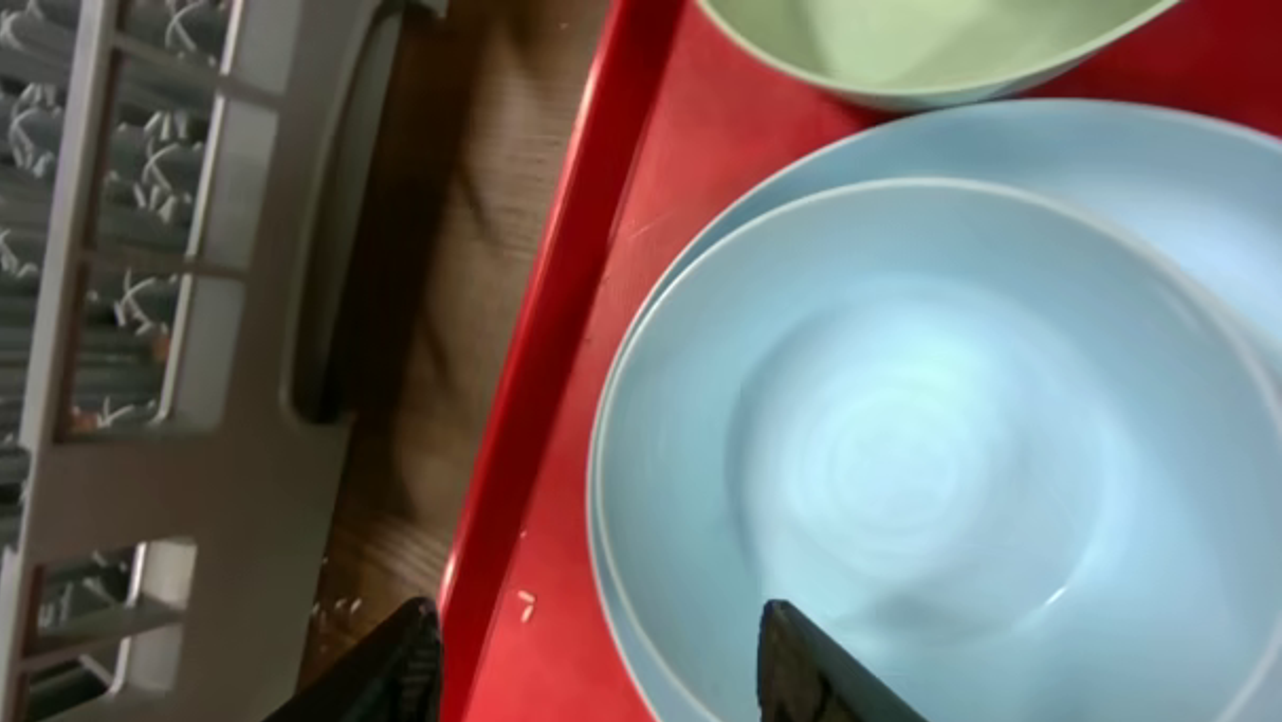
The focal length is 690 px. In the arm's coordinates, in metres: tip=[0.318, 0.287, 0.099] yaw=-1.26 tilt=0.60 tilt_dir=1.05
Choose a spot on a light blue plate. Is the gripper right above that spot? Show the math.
Light blue plate: pixel (1166, 170)
Spot straight below the gripper: (759, 508)
Gap right in the image ≈ 0.087 m
Gap up in the image ≈ 0.078 m
Image right, in the arm's axes = (cos(yaw), sin(yaw)) = (cos(-1.26), sin(-1.26)) = (0.306, -0.952)
Image up, in the arm's axes = (-sin(yaw), cos(yaw)) = (0.952, 0.306)
Move = gap right × image right + gap up × image up = 0.087 × (0.306, -0.952) + 0.078 × (0.952, 0.306) = (0.101, -0.059) m
Goal = tip + move = (0.318, 0.287) + (0.101, -0.059) = (0.419, 0.228) m
Distance to move = √(0.101² + (-0.059)²) = 0.117 m
Lined up (within 0.02 m)? 0.117 ≥ 0.02, so no
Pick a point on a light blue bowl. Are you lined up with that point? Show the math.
Light blue bowl: pixel (936, 424)
Spot straight below the gripper: (759, 508)
Gap right in the image ≈ 0.043 m
Gap up in the image ≈ 0.024 m
Image right, in the arm's axes = (cos(yaw), sin(yaw)) = (cos(-1.26), sin(-1.26)) = (0.306, -0.952)
Image up, in the arm's axes = (-sin(yaw), cos(yaw)) = (0.952, 0.306)
Move = gap right × image right + gap up × image up = 0.043 × (0.306, -0.952) + 0.024 × (0.952, 0.306) = (0.036, -0.034) m
Goal = tip + move = (0.318, 0.287) + (0.036, -0.034) = (0.354, 0.253) m
Distance to move = √(0.036² + (-0.034)²) = 0.050 m
Lined up (within 0.02 m)? 0.050 ≥ 0.02, so no
